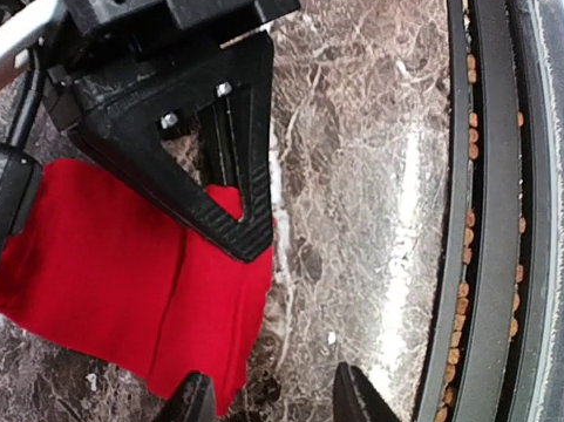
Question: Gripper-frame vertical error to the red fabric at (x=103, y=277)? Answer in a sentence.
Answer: The TCP, moving up or down in gripper coordinates to center on the red fabric at (x=103, y=277), needs to go 0.021 m down.

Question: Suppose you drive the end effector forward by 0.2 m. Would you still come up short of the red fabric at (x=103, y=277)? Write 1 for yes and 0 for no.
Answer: 0

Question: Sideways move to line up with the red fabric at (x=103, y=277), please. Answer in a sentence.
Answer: The lateral shift required before the jaws line up with the red fabric at (x=103, y=277) is 0.071 m to the left.

